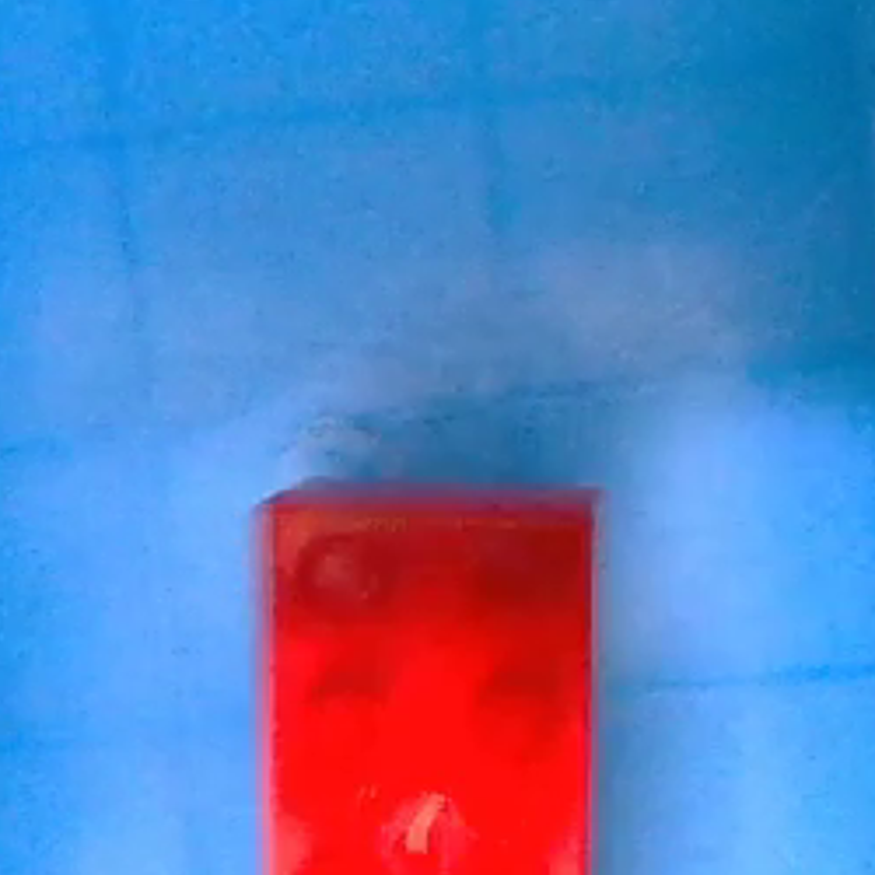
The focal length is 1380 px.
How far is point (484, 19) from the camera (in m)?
0.15
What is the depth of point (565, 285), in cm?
15.2
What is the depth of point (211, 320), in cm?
15.5
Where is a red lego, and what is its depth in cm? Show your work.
Pixel: (428, 663)
Edge pixels: (267, 822), (589, 822)
Span in pixels = 589 - 267 = 322 px
Real span ≈ 3.1 cm
Distance = focal length * real span / span in pixels = 1380 * 3.1 / 322 = 13.3 cm
